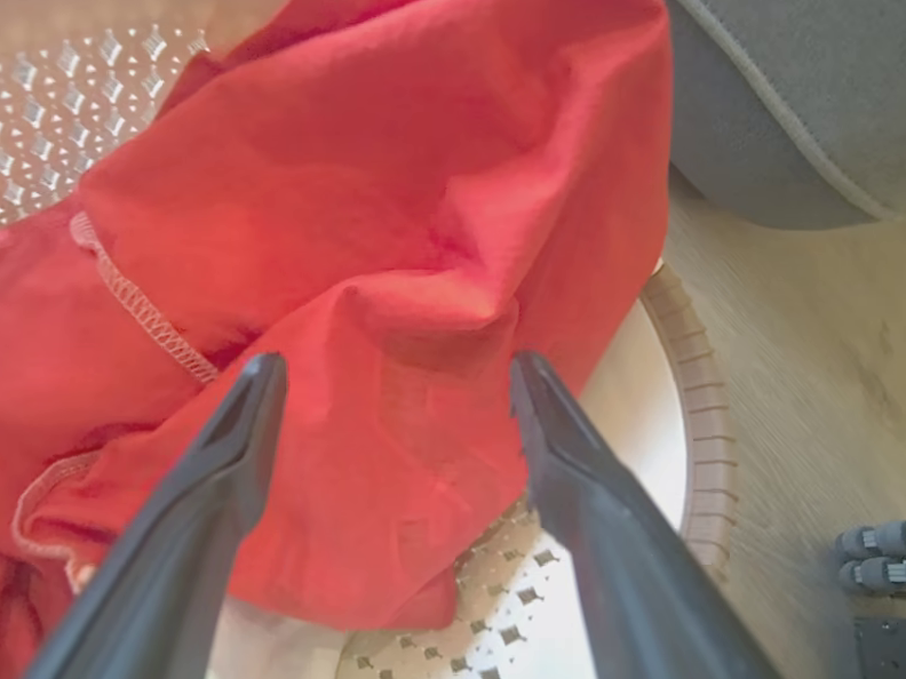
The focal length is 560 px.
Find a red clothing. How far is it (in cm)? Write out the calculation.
Location: (375, 210)
Edge pixels: (115, 152), (437, 625)
Apparent size = sqrt((437 - 115)**2 + (625 - 152)**2) = 572 px
Real size ~ 17.0 cm
Distance from the camera = focal length * real size / apparent size = 560 * 17.0 / 572 = 16.6 cm
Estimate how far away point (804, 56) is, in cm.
29.3
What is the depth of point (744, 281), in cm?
49.4
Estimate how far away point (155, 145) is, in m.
0.151
